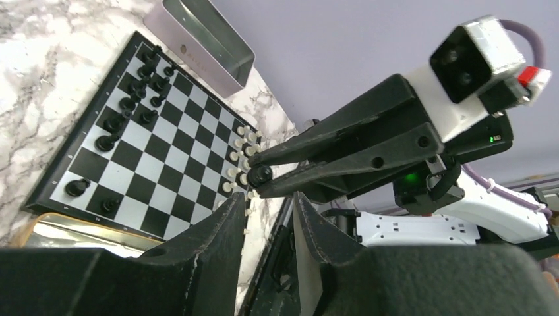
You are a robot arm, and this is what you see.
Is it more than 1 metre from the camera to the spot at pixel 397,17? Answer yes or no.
no
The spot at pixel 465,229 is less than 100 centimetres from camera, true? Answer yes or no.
yes
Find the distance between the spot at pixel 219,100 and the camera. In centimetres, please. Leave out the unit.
51.7
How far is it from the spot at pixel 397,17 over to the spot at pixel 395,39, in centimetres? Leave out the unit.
4.3
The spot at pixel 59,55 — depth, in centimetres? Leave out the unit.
33.6
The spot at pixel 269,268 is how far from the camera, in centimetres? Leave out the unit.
51.9
